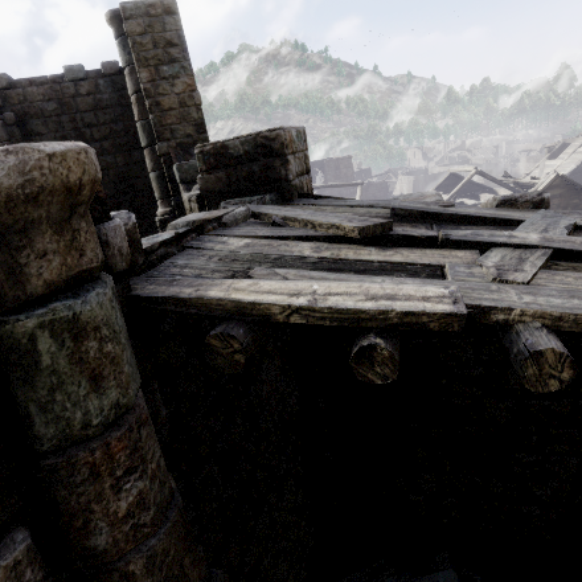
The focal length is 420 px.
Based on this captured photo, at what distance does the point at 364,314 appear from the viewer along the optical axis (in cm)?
207

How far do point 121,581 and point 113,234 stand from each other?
1.71 metres

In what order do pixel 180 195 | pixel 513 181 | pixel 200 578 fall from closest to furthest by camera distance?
pixel 200 578 < pixel 180 195 < pixel 513 181

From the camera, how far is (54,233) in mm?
1597

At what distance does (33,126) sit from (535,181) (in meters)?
34.4

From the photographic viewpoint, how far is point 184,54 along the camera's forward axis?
10.4 m

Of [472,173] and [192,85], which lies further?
[472,173]

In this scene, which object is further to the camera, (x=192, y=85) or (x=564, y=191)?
(x=564, y=191)

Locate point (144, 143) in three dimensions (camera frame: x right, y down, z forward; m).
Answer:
(-3.78, -3.78, 10.86)

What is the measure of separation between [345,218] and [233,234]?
1.01m

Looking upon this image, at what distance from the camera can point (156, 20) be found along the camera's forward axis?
1001 cm

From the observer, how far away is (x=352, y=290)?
2296 mm

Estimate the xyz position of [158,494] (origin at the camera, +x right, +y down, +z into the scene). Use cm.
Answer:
(-66, 100, 201)

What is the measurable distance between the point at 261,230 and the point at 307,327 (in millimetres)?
2666

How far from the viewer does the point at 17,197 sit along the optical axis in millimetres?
1430

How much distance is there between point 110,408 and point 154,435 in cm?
37

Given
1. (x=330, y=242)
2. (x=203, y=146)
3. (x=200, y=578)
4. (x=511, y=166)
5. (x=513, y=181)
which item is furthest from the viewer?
(x=511, y=166)

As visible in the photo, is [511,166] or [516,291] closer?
[516,291]

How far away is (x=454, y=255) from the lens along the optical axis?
3253 millimetres

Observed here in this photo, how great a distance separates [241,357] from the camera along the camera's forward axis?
210cm

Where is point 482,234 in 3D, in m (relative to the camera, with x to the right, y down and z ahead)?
(1.54, -0.45, 3.57)

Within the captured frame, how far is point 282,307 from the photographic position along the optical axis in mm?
2164

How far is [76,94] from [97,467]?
15518mm
